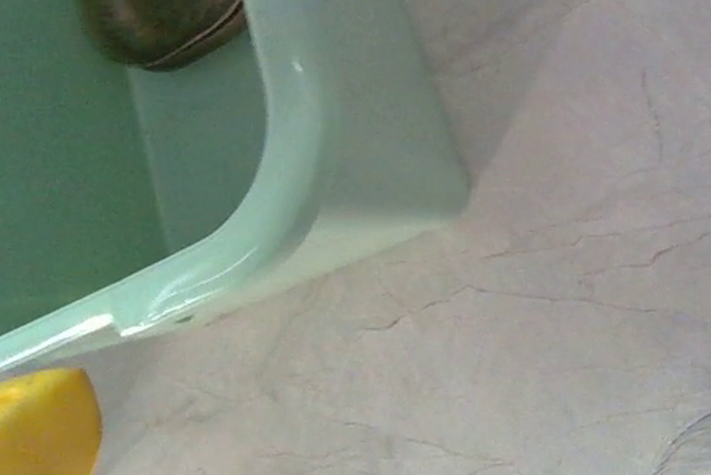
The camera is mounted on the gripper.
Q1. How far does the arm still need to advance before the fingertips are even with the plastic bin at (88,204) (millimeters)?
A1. Roughly 246 millimeters.

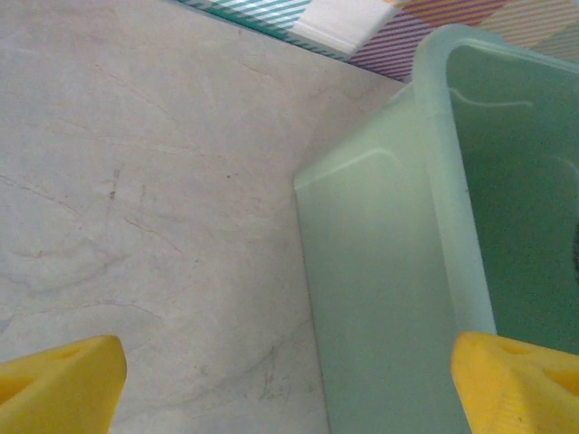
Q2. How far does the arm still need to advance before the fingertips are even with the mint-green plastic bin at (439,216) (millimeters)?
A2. Roughly 91 millimeters.

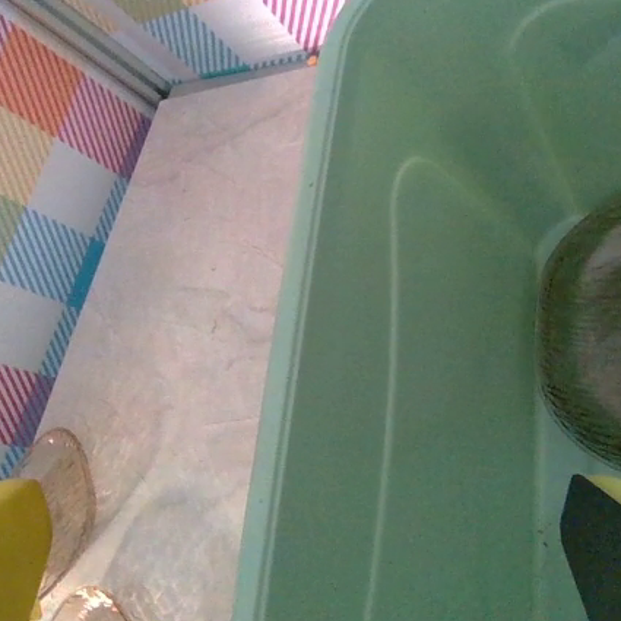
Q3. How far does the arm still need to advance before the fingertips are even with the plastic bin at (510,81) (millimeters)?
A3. Roughly 191 millimeters.

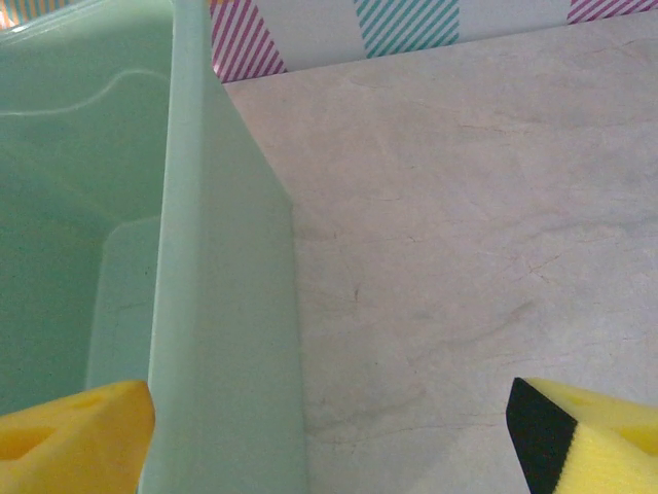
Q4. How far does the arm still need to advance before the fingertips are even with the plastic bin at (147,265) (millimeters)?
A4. Roughly 265 millimeters.

